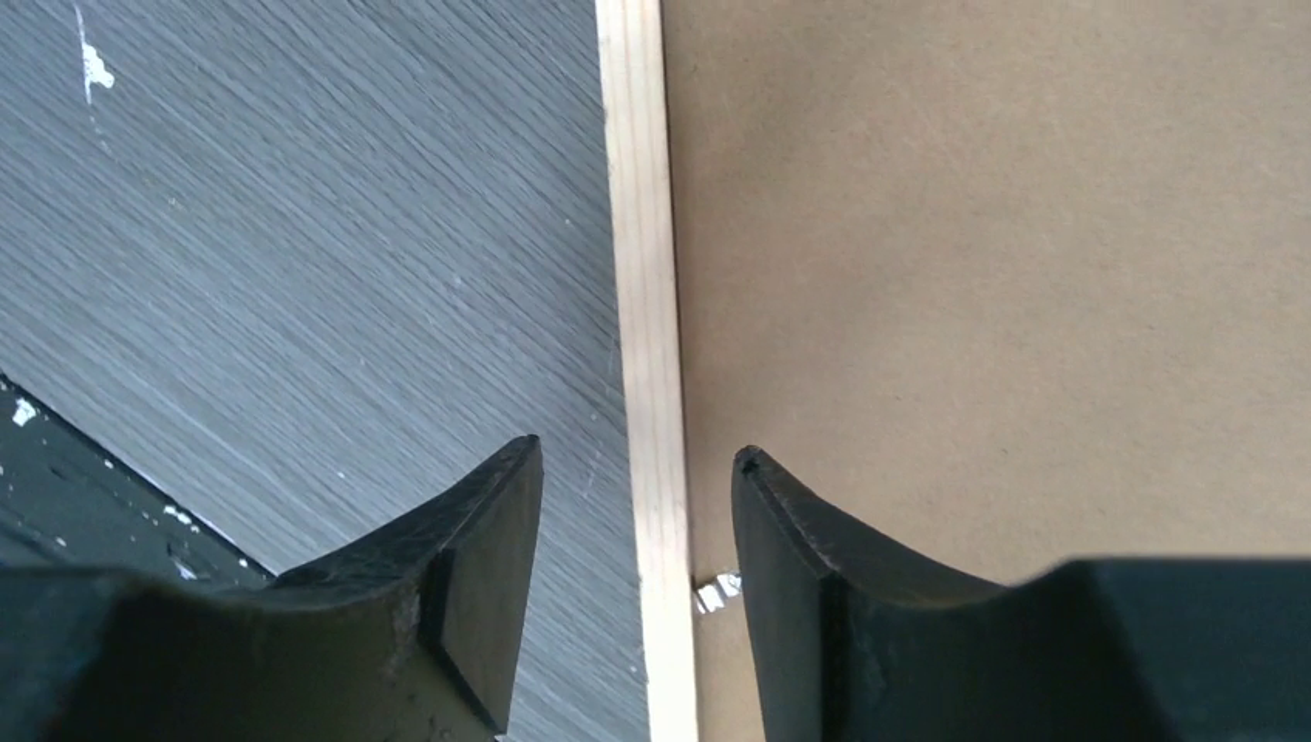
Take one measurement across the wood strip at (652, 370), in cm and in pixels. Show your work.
True span ~ 1.5 cm
Edge pixels: (623, 372), (679, 369)
Span in the image = sqrt((679 - 623)**2 + (372 - 369)**2) = 56 px
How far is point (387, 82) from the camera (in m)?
0.176
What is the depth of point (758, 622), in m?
0.120
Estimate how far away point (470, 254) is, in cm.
18.8
